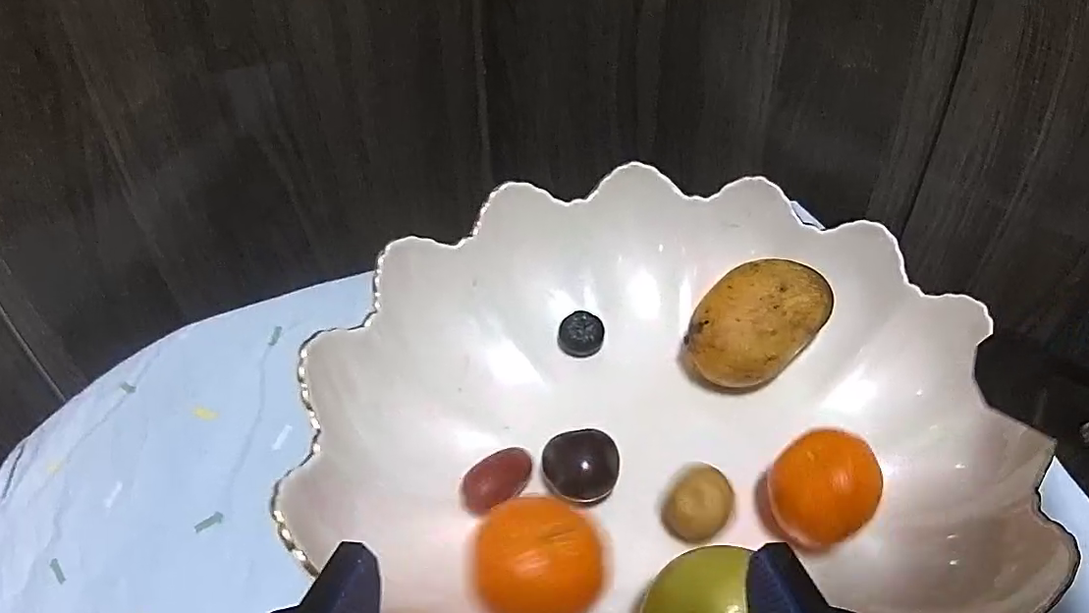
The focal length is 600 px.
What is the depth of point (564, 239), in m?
0.28
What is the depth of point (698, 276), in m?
0.29
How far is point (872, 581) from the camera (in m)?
0.21
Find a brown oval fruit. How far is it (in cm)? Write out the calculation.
Position in the image: (501, 476)
Opposite edges: (461, 498), (531, 458)
Apparent span = √((531 - 461)² + (498 - 458)²) = 81 px
Physical span ≈ 3.1 cm
Depth = focal length · physical span / apparent span = 600 · 3.1 / 81 = 23.0 cm
